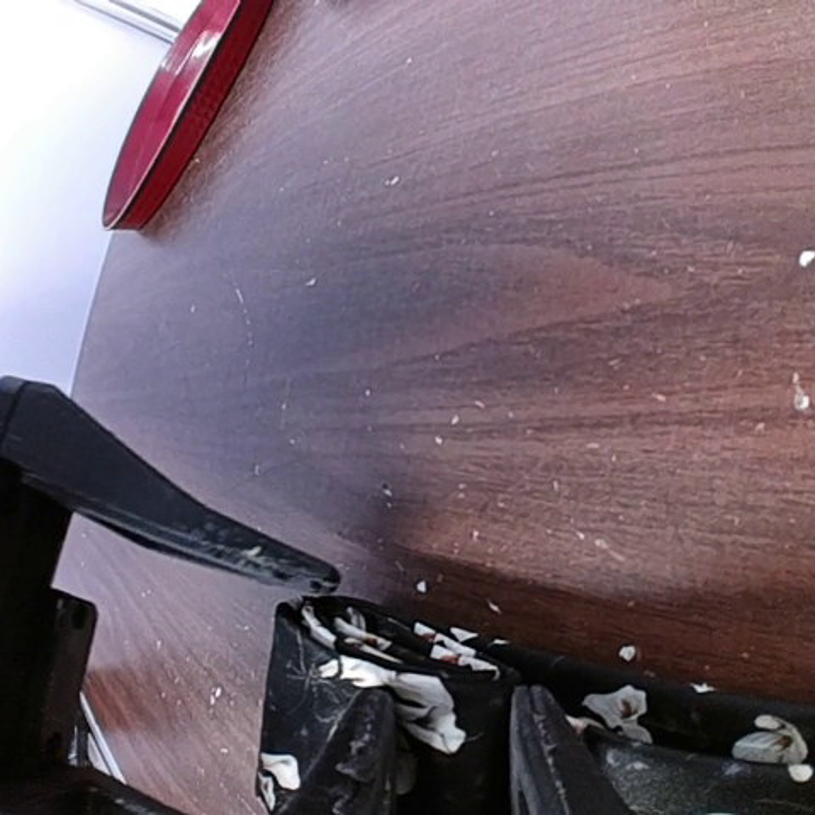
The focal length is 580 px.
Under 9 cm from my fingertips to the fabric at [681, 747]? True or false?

True.

